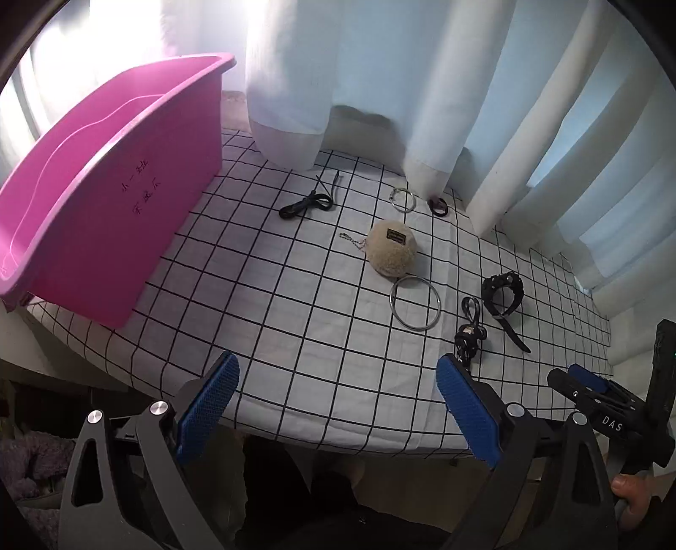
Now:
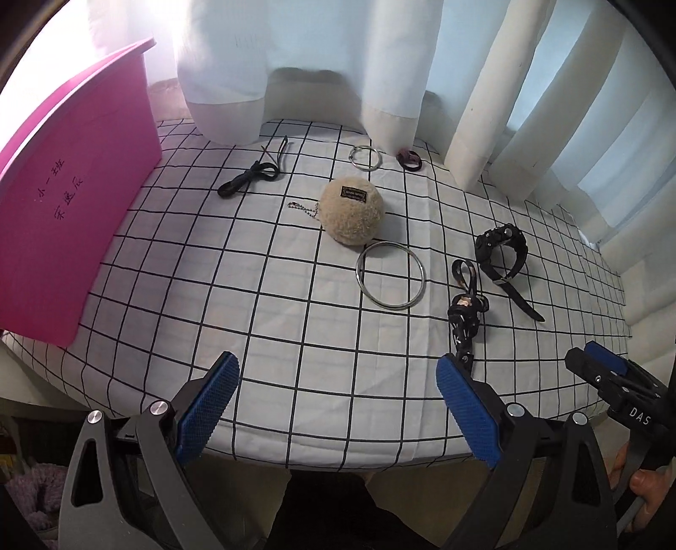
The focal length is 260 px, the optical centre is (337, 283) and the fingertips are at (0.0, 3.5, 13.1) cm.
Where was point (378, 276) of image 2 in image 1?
[405, 303]
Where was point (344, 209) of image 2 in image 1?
[388, 249]
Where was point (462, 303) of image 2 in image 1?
[466, 331]
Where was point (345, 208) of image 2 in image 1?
[389, 248]
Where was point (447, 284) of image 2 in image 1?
[456, 314]
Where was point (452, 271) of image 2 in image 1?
[461, 305]
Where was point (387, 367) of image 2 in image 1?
[406, 374]
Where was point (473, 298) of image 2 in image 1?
[475, 328]
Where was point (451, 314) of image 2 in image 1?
[457, 338]
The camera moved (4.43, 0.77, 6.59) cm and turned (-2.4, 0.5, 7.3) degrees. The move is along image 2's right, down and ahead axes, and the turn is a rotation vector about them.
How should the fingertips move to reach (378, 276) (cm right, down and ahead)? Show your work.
Same point in image 1: (405, 303)
Lens distortion: too large to triangulate
Depth ≈ 25.2 cm
Right of the camera = (x - centre x) × depth / focal length = (378 - 337) × 25.2 / 260 = 4.0 cm
Down from the camera = (y - centre y) × depth / focal length = (276 - 283) × 25.2 / 260 = -0.7 cm
From the fingertips = (right, down, depth) - fingertips = (4.0, -0.7, 25.2) - (0.0, 3.5, 13.1) = (4.0, -4.2, 12.1) cm
Between the fingers? no
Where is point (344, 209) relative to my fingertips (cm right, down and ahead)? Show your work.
Same point in image 1: (388, 249)
Lens distortion: small
Corrected for the turn = (388, 249) rotated by (2.4, -0.5, -7.3) degrees = (381, 232)
Disparity in x = 381 - 344 = 37 px
Pixels from centre = 381 - 337 = 44 px
Depth = (focal length × move right - pixels from centre × move ahead) / disparity = (260 × 4.43 - 44 × 6.59) / 37 = (1151.8 - 289.96) / 37 = 861.84 / 37 = 23.3 cm
Right of the camera ≈ 0.6 cm
Down from the camera ≈ -6.8 cm
From the fingertips = (right, down, depth) - fingertips = (0.6, -6.8, 23.3) - (0.0, 3.5, 13.1) = (0.6, -10.3, 10.2) cm
Between the fingers? no
